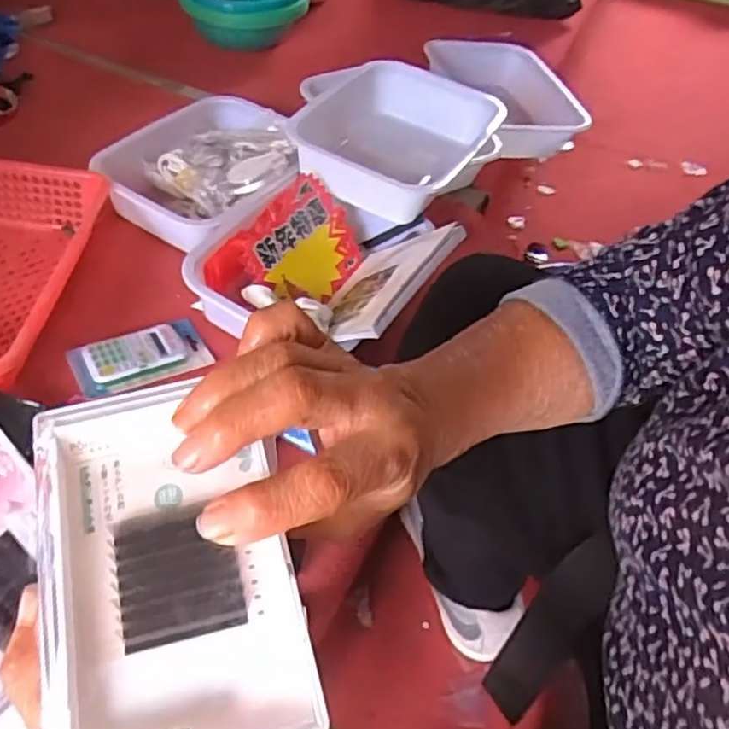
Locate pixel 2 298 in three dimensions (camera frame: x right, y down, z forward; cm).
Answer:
(-41.0, -7.5, 69.2)

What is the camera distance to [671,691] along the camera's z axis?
10.44 inches

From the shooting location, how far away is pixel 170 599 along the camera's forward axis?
0.711ft

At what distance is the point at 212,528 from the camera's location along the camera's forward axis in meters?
0.213

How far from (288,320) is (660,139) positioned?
5.820 ft

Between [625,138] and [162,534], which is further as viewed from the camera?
[625,138]

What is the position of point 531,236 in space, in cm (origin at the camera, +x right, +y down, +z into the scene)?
(30.9, -24.9, 129.9)

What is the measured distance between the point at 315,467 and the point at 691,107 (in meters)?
1.981

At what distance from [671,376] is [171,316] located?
531 millimetres

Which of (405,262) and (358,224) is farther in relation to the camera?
(358,224)

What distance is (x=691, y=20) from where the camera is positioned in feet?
7.306

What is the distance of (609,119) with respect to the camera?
172.3 centimetres

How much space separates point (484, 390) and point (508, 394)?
1.5 centimetres

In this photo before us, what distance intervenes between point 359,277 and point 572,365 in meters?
0.439

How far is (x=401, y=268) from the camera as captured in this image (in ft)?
2.325

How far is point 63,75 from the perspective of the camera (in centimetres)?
101.0

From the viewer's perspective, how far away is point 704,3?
2322 mm

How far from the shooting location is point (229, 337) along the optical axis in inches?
28.72

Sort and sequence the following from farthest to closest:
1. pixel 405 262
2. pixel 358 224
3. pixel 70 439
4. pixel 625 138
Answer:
pixel 625 138, pixel 358 224, pixel 405 262, pixel 70 439

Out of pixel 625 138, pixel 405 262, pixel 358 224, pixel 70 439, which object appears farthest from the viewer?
pixel 625 138

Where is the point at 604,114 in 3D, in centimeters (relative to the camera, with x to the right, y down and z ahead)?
(60.3, -64.7, 174.5)

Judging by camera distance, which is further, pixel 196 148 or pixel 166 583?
pixel 196 148

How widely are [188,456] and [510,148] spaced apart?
93.1cm
